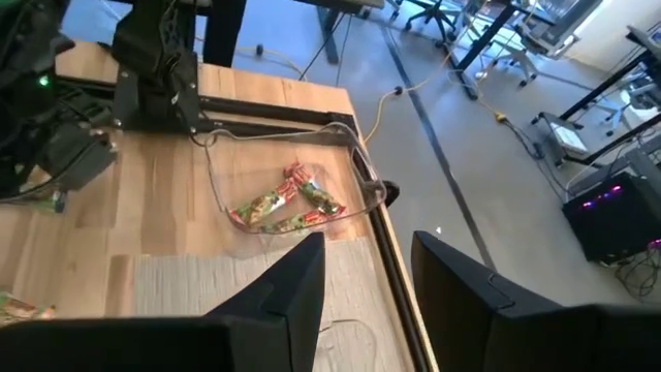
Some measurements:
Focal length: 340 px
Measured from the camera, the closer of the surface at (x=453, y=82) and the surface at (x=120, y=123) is the surface at (x=120, y=123).
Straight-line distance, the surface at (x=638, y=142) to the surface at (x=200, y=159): 3.23 m.
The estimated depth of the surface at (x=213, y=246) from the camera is 0.49 m.
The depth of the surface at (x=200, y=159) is 0.56 m.
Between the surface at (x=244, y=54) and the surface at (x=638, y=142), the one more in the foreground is the surface at (x=244, y=54).
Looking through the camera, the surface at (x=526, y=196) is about 2.46 m away.
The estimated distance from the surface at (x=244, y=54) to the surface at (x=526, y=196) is 2.23 m.
